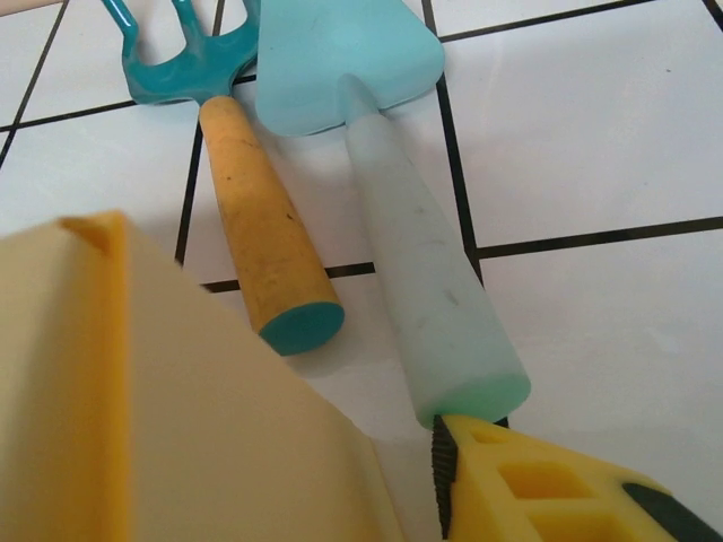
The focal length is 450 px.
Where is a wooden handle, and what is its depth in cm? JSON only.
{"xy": [289, 296], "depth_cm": 11.5}
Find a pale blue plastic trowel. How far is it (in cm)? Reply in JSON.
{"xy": [340, 61], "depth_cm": 16.9}
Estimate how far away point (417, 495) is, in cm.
11.1
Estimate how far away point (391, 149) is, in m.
0.14
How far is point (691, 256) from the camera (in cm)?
12.3
